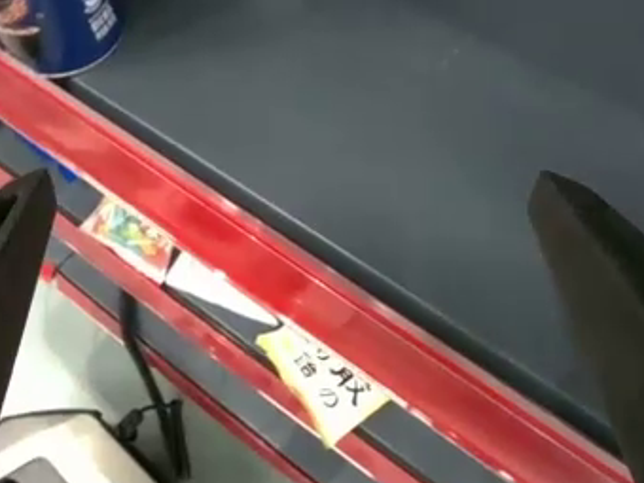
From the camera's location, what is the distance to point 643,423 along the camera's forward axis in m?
0.097

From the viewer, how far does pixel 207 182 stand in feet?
0.893

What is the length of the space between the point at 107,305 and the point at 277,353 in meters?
0.593

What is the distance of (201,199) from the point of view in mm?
270

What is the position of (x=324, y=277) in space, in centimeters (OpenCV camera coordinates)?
(0.0, 1.4, 24.9)

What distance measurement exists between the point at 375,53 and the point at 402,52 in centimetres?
1.2

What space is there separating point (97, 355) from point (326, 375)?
2.144 feet

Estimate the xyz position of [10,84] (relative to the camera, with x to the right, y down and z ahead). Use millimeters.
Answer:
(-167, -84, 312)

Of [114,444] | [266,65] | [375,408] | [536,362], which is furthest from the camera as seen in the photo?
[114,444]

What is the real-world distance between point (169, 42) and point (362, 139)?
0.112 metres

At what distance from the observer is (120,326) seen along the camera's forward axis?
1.100 meters

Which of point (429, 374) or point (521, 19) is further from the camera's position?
point (521, 19)

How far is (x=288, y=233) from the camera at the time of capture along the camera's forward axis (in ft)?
0.850

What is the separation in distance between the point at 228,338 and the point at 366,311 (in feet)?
1.484

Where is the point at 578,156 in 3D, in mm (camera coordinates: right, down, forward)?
(107, -36, 275)

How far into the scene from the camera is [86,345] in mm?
1131

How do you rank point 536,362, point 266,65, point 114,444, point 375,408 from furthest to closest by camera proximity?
point 114,444, point 375,408, point 266,65, point 536,362

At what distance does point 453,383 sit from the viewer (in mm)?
243

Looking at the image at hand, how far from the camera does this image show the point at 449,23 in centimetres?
30.8

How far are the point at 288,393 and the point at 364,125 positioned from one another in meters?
0.437

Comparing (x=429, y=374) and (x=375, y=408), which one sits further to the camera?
(x=375, y=408)

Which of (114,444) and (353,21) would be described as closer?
(353,21)

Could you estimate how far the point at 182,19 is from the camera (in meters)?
0.309
